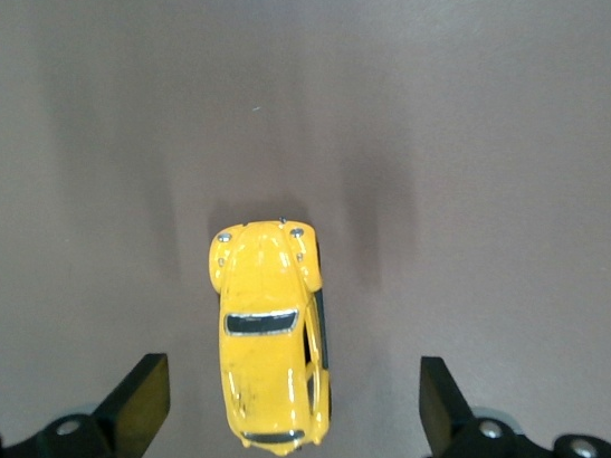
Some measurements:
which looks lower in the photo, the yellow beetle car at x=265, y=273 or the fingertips The fingertips
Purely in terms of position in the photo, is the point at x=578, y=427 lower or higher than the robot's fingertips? Lower
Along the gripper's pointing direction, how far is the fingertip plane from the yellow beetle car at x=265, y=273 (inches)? 0.5 inches
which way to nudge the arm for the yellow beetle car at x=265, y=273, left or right Left
